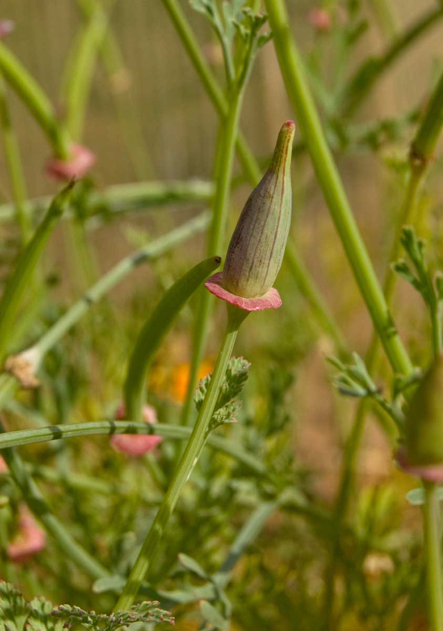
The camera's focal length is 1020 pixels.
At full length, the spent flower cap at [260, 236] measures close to 3.1 cm.
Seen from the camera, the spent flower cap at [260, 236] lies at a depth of 16.3 cm.
